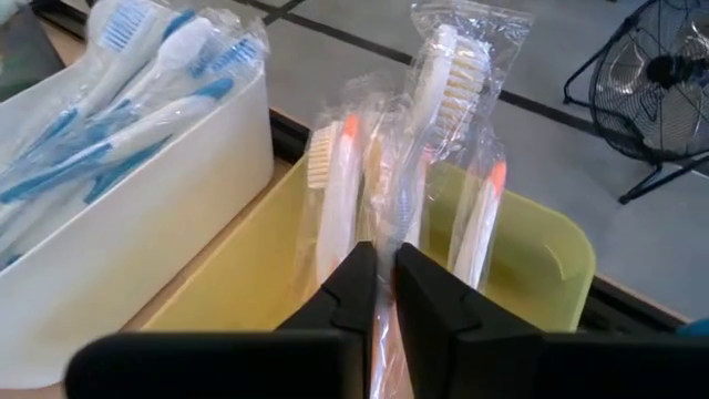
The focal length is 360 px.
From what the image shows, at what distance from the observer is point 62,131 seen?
0.177m

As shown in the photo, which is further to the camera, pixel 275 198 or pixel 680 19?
pixel 680 19

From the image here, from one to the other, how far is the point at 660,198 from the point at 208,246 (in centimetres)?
150.0

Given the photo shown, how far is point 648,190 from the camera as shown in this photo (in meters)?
1.173

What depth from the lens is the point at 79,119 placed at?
0.179 meters

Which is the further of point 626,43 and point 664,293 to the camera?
point 626,43

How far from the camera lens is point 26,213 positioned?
17.3 cm

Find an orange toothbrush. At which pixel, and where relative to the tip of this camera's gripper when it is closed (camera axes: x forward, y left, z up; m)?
(342,188), offset (0.020, 0.014, 0.022)

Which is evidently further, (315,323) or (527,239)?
(527,239)

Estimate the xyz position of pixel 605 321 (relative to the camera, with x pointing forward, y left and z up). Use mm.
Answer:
(173, -123, -60)

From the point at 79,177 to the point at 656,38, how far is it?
5.118 ft

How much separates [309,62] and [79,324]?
1.676m

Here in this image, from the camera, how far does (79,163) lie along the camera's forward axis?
0.544ft

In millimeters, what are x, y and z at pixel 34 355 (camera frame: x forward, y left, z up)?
(157, 140, -69)

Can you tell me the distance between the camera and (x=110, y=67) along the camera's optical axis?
182 millimetres

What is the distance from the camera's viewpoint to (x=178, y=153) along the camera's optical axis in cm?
15.9

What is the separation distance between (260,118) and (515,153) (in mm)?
1338

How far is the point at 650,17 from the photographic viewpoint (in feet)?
3.874
